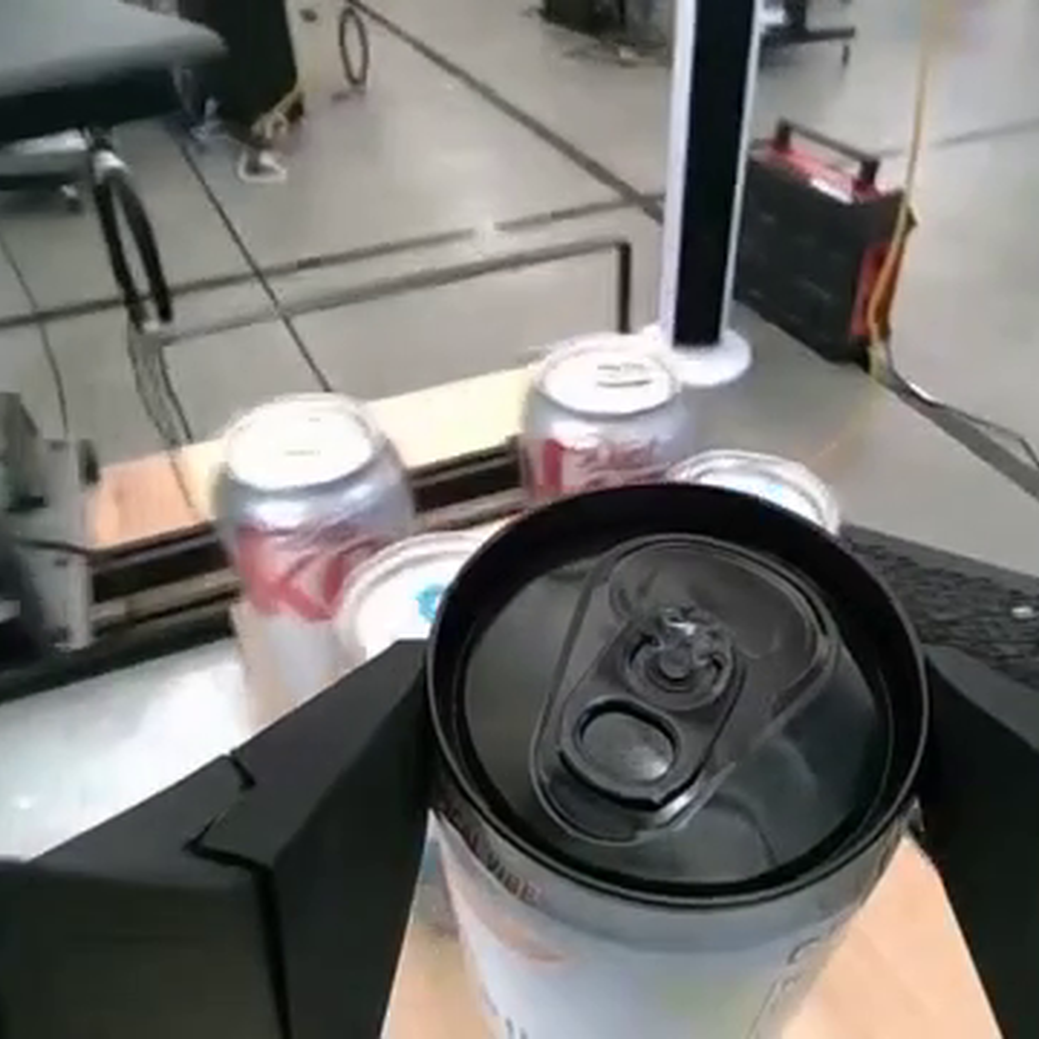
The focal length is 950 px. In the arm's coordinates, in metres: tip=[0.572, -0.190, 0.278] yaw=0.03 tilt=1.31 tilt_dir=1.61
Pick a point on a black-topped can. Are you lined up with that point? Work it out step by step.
Black-topped can: pixel (679, 682)
Going straight down, the gripper lands at: (679, 682)
Gap right in the image ≈ 0.000 m
Gap up in the image ≈ -0.009 m
Image right, in the arm's axes = (cos(yaw), sin(yaw)) = (cos(0.03), sin(0.03)) = (1.000, 0.030)
Image up, in the arm's axes = (-sin(yaw), cos(yaw)) = (-0.030, 1.000)
Move = gap right × image right + gap up × image up = 0.000 × (1.000, 0.030) + (-0.009) × (-0.030, 1.000) = (0.000, -0.009) m
Goal = tip + move = (0.572, -0.190) + (0.000, -0.009) = (0.572, -0.199) m
Distance to move = √(0.000² + (-0.009)²) = 0.009 m
Lined up (within 0.02 m)? 0.009 < 0.02, so yes
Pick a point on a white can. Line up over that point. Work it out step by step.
White can: pixel (737, 463)
Going straight down, the gripper lands at: (679, 682)
Gap right in the image ≈ 0.032 m
Gap up in the image ≈ 0.166 m
Image right, in the arm's axes = (cos(yaw), sin(yaw)) = (cos(0.03), sin(0.03)) = (1.000, 0.030)
Image up, in the arm's axes = (-sin(yaw), cos(yaw)) = (-0.030, 1.000)
Move = gap right × image right + gap up × image up = 0.032 × (1.000, 0.030) + 0.166 × (-0.030, 1.000) = (0.027, 0.167) m
Goal = tip + move = (0.572, -0.190) + (0.027, 0.167) = (0.599, -0.023) m
Distance to move = √(0.027² + 0.167²) = 0.169 m
Lined up already (within 0.02 m)? 0.169 ≥ 0.02, so no
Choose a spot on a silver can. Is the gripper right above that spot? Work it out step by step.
Silver can: pixel (316, 500)
Going straight down, the gripper lands at: (679, 682)
Gap right in the image ≈ -0.101 m
Gap up in the image ≈ 0.171 m
Image right, in the arm's axes = (cos(yaw), sin(yaw)) = (cos(0.03), sin(0.03)) = (1.000, 0.030)
Image up, in the arm's axes = (-sin(yaw), cos(yaw)) = (-0.030, 1.000)
Move = gap right × image right + gap up × image up = -0.101 × (1.000, 0.030) + 0.171 × (-0.030, 1.000) = (-0.106, 0.168) m
Goal = tip + move = (0.572, -0.190) + (-0.106, 0.168) = (0.466, -0.022) m
Distance to move = √((-0.106)² + 0.168²) = 0.199 m
Lined up (within 0.02 m)? 0.199 ≥ 0.02, so no
